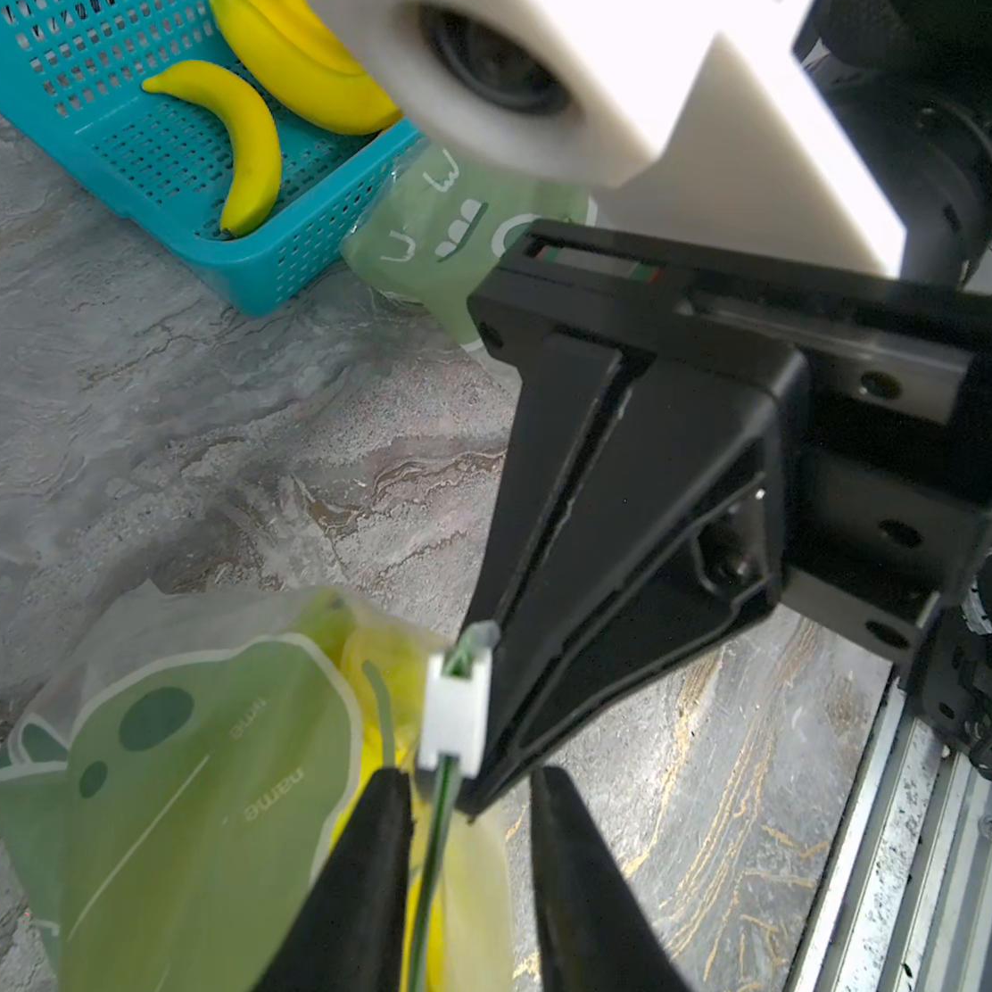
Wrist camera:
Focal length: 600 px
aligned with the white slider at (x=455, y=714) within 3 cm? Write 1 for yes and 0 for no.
1
